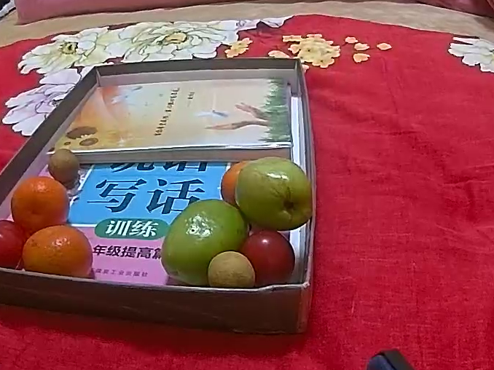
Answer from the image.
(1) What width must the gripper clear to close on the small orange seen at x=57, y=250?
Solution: 4.0 cm
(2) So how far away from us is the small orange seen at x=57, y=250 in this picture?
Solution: 24.4 cm
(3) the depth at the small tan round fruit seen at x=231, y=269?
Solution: 21.6 cm
